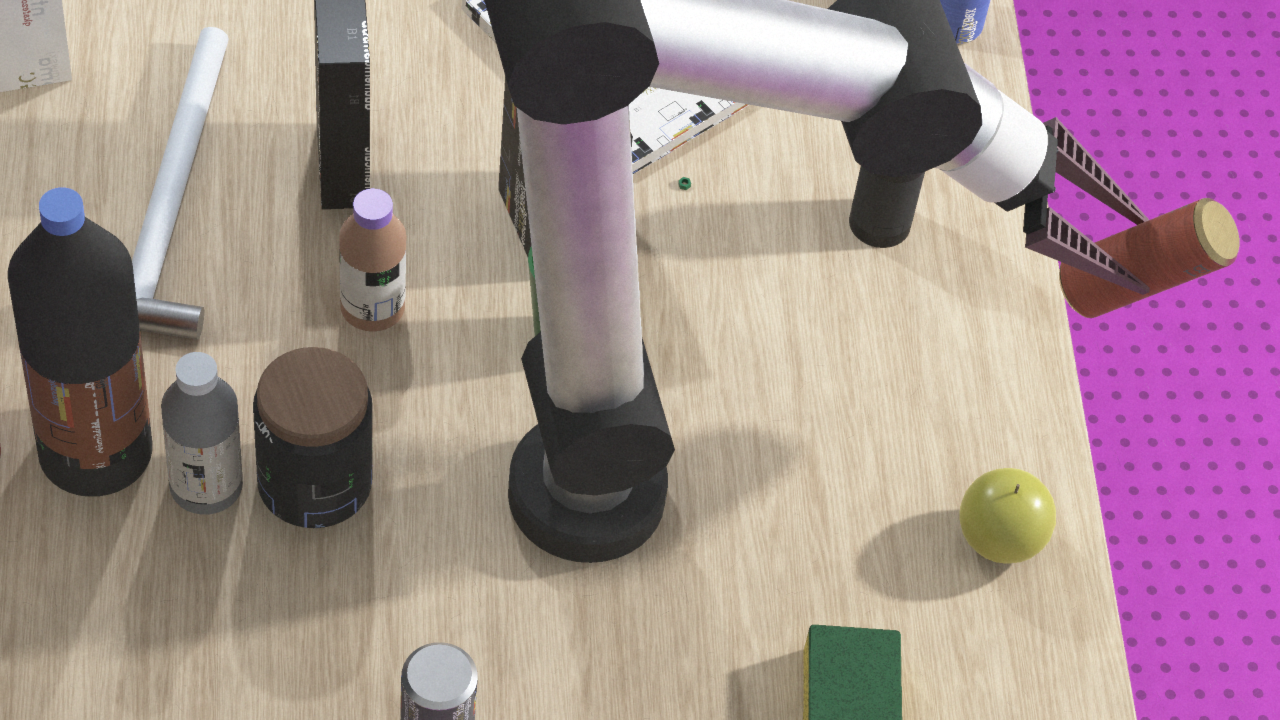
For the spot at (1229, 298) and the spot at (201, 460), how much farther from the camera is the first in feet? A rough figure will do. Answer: 4 ft.
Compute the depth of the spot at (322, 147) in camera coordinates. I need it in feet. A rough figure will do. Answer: 8 ft.
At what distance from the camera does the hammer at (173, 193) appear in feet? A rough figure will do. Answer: 8 ft.
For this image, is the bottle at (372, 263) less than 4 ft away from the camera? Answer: No.
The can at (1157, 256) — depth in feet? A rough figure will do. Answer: 7 ft.
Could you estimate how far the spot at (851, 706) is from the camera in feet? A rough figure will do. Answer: 7 ft.
